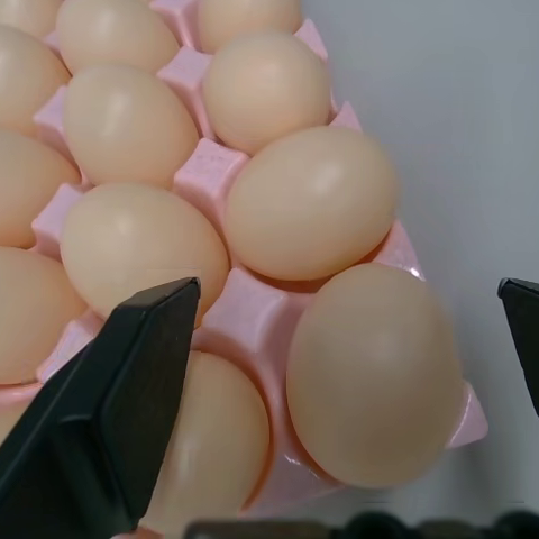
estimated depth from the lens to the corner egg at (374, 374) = 84 millimeters.
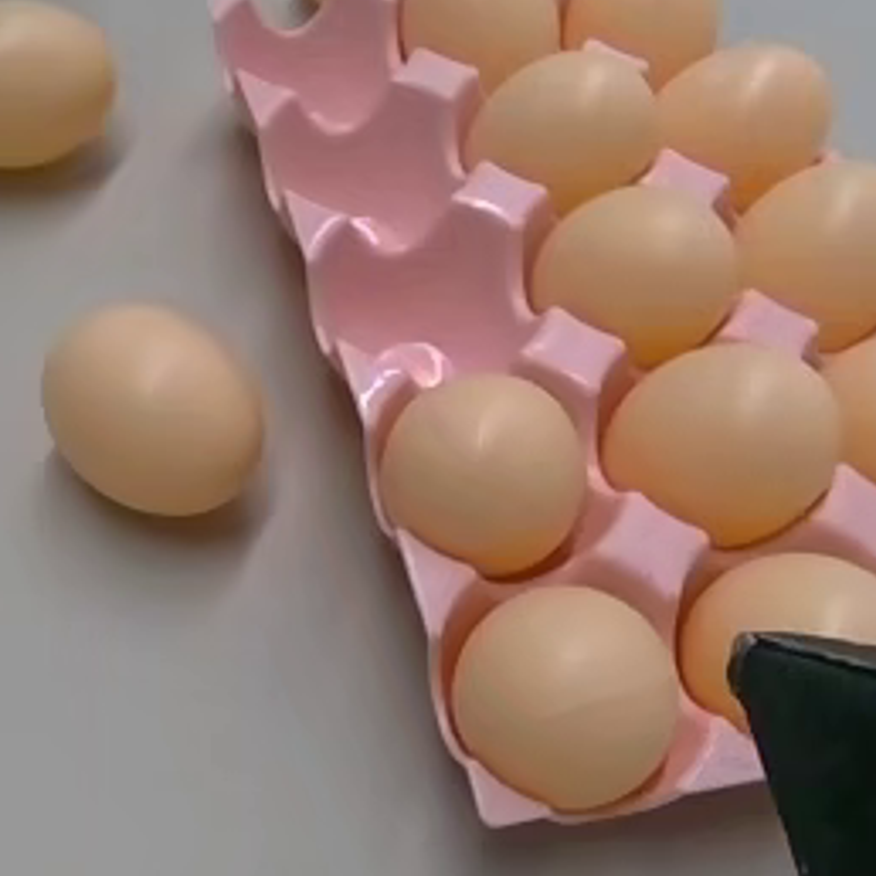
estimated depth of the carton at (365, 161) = 324 millimeters.
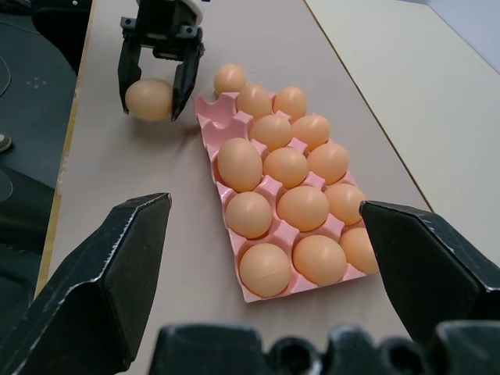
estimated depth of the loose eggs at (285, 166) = 280 millimeters.
